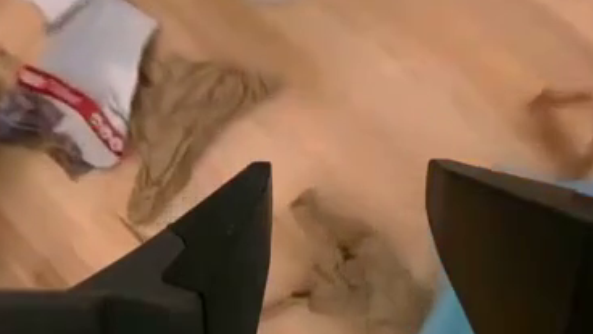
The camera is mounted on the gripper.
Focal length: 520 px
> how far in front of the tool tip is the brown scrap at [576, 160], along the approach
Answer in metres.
0.196
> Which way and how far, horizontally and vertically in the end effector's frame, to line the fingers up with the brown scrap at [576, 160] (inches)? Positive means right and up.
[+6.4, -4.0]
